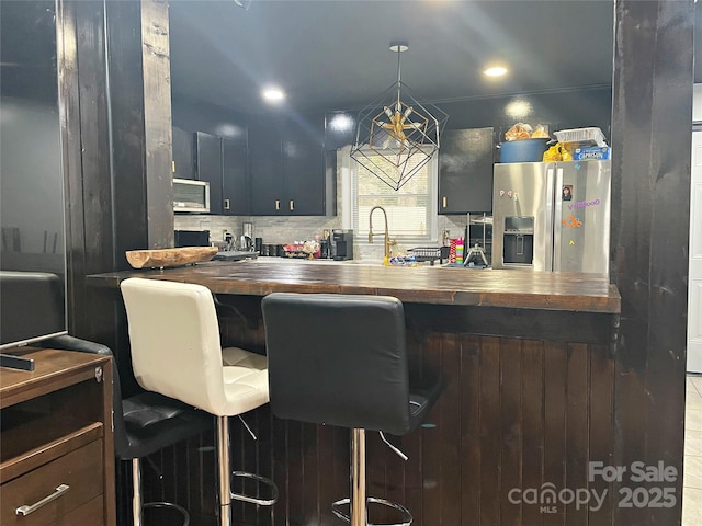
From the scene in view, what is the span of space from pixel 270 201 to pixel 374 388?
4.71 m

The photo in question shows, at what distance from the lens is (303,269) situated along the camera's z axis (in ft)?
7.78

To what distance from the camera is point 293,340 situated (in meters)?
1.59

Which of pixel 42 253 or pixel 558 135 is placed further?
pixel 558 135

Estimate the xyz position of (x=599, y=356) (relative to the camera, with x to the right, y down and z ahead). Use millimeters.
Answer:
(781, 295, 1758)

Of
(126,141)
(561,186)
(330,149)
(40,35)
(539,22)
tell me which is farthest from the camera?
(330,149)

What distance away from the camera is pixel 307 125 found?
19.2ft

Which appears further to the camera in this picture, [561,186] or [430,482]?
[561,186]

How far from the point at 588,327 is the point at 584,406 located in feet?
0.85

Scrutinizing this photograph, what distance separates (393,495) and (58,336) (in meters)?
1.26

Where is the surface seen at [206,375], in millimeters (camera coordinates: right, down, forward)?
(-429, 334, 1660)

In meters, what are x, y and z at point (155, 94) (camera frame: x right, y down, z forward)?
(-0.81, -0.70, 2.32)

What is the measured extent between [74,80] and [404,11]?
6.12ft

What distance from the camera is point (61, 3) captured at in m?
2.03

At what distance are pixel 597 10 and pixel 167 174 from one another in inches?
98.1

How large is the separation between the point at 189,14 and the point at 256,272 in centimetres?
188

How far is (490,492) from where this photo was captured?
1.92 m

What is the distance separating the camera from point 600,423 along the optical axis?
70.2 inches

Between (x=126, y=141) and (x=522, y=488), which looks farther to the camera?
(x=126, y=141)

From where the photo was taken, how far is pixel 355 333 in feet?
4.98

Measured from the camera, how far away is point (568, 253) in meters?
4.38

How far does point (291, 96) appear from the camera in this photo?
5.20 meters

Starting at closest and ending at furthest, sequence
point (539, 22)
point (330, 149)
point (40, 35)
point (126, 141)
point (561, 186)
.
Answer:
point (40, 35) < point (126, 141) < point (539, 22) < point (561, 186) < point (330, 149)
